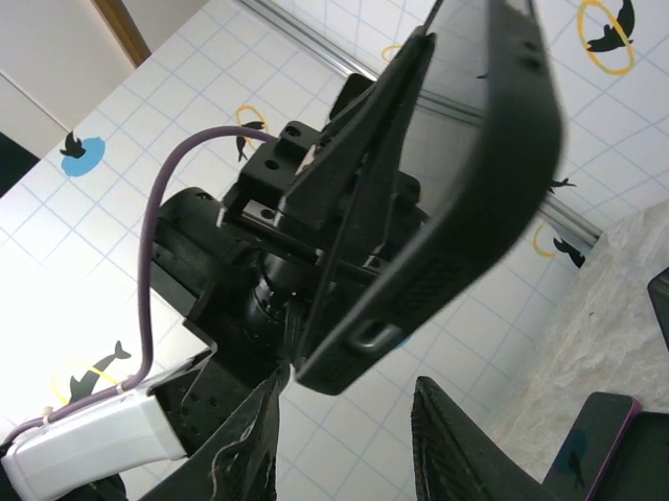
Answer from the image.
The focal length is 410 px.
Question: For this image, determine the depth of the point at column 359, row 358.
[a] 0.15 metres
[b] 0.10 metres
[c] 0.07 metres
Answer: c

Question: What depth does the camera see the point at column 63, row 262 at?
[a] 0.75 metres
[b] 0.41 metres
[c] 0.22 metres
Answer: a

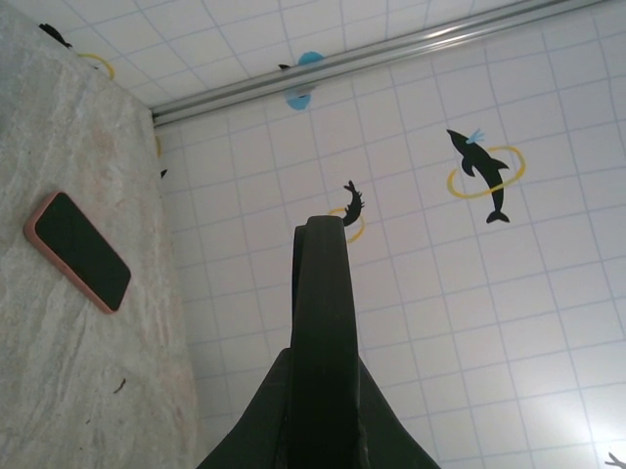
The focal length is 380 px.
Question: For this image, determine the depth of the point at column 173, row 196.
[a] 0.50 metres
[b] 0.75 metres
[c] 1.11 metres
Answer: b

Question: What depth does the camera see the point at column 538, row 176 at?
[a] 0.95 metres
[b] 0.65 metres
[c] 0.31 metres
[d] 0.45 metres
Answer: b

